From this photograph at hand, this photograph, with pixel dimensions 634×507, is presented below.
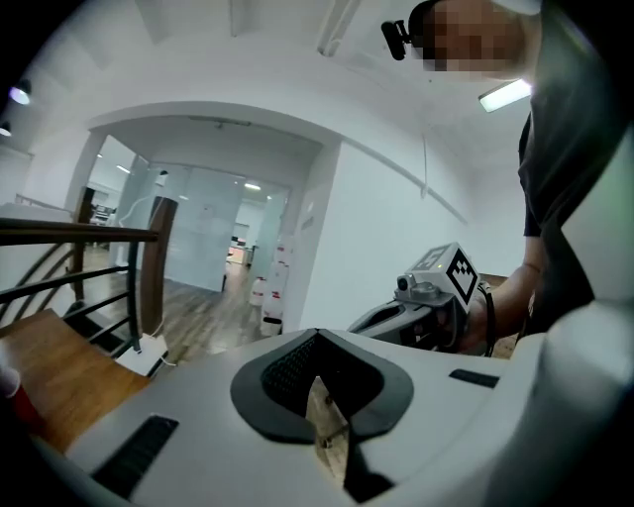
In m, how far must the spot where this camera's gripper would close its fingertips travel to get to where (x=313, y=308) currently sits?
1.09

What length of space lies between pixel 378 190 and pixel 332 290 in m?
0.97

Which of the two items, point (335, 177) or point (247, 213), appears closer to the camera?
point (335, 177)

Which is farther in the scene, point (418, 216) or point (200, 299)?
point (200, 299)

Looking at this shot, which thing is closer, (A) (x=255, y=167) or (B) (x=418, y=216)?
(B) (x=418, y=216)

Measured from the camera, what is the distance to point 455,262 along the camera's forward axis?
0.14 m

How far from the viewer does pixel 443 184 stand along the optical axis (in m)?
1.43

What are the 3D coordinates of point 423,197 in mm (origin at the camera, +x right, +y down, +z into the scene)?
(1192, -640, 1399)

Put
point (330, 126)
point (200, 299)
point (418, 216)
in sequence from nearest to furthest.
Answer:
point (330, 126) → point (418, 216) → point (200, 299)

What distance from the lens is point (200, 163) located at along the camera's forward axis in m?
2.23

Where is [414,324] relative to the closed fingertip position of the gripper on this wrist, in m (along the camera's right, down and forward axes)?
(0.097, 0.021, 0.025)

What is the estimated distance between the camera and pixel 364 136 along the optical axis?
3.598ft

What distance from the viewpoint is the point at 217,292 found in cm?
255.5

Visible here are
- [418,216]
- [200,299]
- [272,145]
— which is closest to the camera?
[418,216]

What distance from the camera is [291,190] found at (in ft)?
9.08

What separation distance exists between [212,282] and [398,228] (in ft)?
10.49

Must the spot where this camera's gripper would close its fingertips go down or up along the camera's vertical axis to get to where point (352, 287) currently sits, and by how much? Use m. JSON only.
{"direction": "down", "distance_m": 0.221}

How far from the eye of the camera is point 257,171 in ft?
8.38

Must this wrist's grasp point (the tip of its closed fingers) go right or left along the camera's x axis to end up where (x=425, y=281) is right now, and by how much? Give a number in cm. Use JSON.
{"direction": "right", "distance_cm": 13.1}

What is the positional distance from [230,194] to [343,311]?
9.392ft

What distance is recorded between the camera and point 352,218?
117.5cm

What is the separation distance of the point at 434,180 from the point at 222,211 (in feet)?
11.13

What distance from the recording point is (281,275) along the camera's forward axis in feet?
7.25

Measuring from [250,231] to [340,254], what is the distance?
2.59 metres

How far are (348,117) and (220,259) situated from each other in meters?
2.96

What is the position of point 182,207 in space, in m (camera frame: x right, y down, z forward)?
(-2.621, -0.940, 2.309)

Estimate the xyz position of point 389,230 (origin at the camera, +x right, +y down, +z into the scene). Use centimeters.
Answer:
(67.9, -22.9, 129.2)
